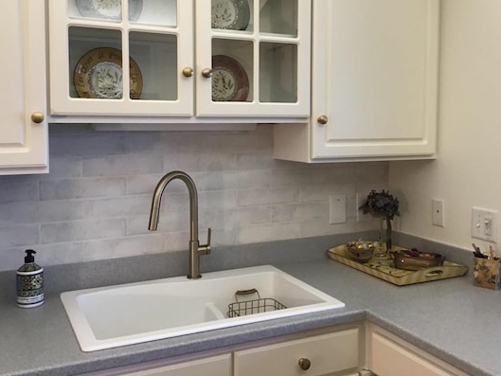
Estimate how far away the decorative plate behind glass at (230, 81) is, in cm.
174.0
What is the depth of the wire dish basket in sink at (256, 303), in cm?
192.3
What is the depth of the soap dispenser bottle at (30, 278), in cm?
161.2
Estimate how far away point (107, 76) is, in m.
1.572
